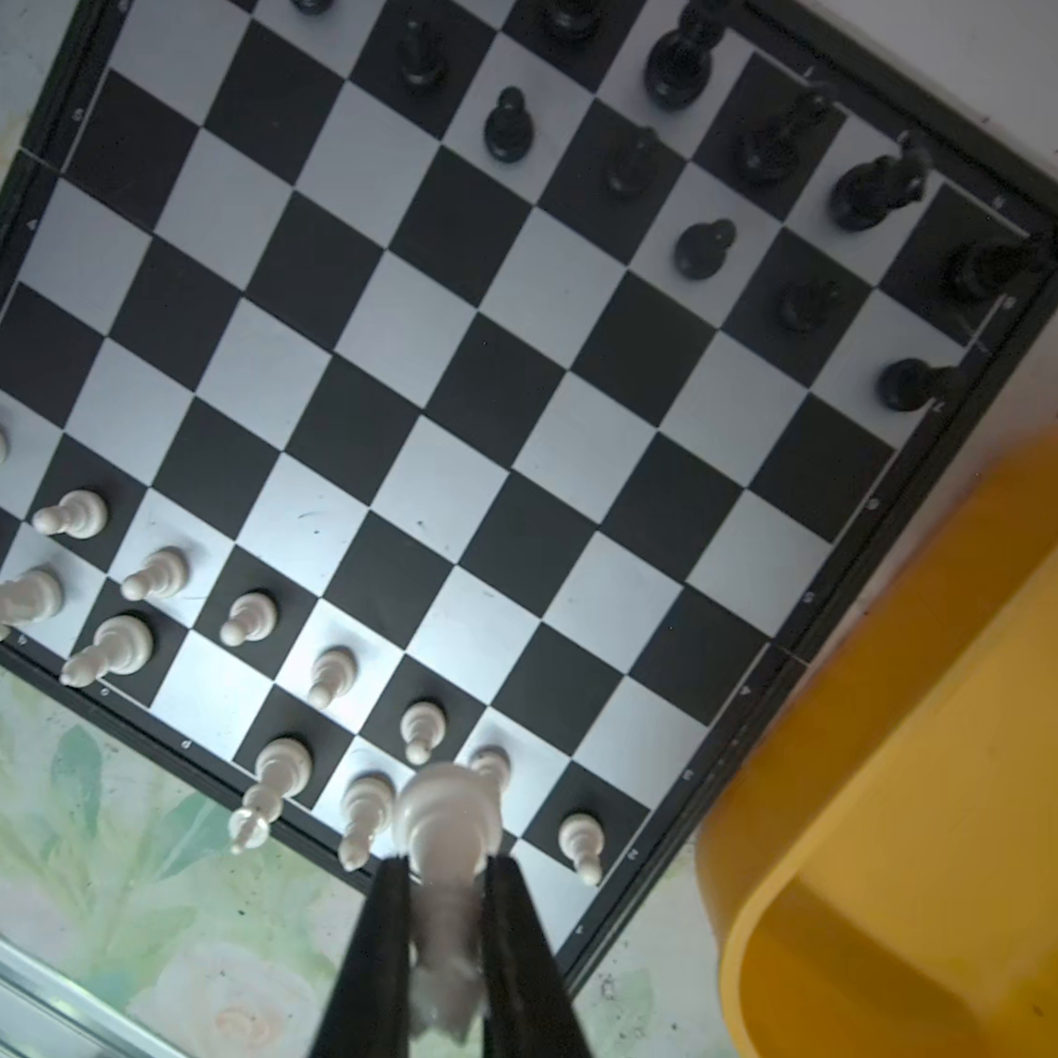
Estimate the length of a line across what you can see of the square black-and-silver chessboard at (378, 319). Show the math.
Real size ≈ 31.5 cm
Opposite edges: (40, 102), (839, 615)
Size in pixels = √((839 − 40)² + (615 − 102)²) = 950 px
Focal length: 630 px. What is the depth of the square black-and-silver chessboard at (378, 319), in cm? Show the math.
Distance = focal length × real size / size in pixels = 630 × 31.5 / 950 = 20.9 cm
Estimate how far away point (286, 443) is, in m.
0.22
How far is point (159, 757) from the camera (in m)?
0.24
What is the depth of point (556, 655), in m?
0.23
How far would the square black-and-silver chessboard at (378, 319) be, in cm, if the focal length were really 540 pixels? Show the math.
Distance = focal length × real size / size in pixels = 540 × 31.5 / 950 = 17.9 cm
